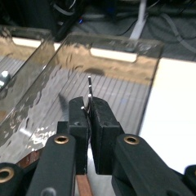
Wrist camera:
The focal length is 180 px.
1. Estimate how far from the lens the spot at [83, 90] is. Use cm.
I'd say 32.2cm.
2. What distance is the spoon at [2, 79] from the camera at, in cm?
It's about 33.0cm away.
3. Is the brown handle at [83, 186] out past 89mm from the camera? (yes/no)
Yes.
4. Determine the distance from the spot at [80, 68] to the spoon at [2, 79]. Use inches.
~6.3in
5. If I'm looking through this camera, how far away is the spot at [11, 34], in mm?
It's 357mm away.
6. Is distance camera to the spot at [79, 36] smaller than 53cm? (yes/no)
Yes.
